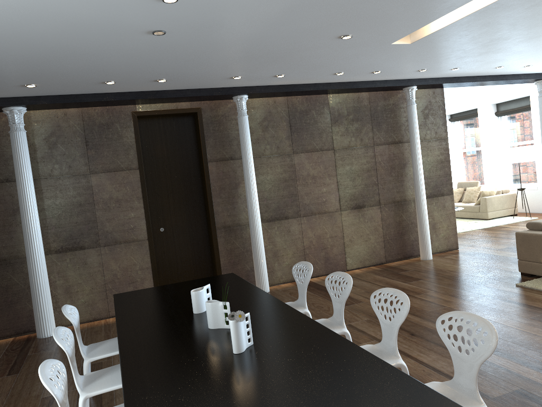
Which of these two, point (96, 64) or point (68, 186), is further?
point (68, 186)

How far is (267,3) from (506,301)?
4088 mm

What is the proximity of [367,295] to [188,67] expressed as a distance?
3.60 metres

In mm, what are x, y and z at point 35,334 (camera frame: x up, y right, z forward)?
(-1706, -3064, 6113)

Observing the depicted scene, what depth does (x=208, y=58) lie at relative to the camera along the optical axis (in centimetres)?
497

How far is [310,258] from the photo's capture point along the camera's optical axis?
24.6 ft

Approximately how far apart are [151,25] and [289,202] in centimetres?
405

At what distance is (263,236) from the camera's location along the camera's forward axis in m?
7.23

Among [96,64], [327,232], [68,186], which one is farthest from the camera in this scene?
[327,232]

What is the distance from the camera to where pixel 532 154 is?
1089 centimetres

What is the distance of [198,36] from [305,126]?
347 centimetres

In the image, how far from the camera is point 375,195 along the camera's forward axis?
7891 millimetres

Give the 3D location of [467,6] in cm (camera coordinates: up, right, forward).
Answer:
(188, 188, 450)

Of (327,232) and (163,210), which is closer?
(163,210)

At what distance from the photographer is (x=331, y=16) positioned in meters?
4.08

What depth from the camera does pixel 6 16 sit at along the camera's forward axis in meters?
3.27

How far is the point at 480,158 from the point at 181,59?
11.5 m

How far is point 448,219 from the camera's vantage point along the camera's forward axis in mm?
8399

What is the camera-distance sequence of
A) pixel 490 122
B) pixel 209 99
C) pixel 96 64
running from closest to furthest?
pixel 96 64 → pixel 209 99 → pixel 490 122

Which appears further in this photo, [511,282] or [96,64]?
[511,282]

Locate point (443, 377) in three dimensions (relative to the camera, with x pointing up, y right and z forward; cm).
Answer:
(-133, 133, 361)

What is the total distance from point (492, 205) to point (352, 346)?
34.3 feet

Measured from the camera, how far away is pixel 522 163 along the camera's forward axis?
41.2 feet
